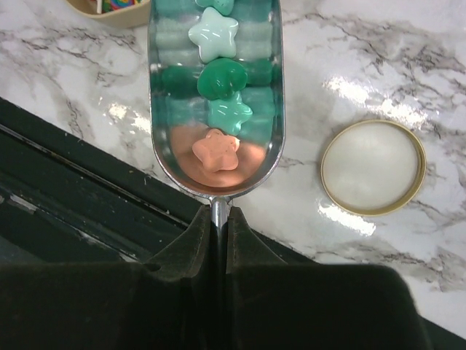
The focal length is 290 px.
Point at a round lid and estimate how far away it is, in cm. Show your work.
Position in the image: (373, 168)
Edges: (320, 168), (425, 168)
Size in pixels = 425 - 320 = 105 px
True size ≈ 8.8 cm
Depth = focal length × true size / size in pixels = 290 × 8.8 / 105 = 24.3 cm
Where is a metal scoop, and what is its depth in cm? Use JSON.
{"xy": [167, 124], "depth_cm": 12.3}
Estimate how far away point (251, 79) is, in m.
0.12
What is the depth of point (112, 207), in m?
0.32
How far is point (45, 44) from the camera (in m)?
0.29
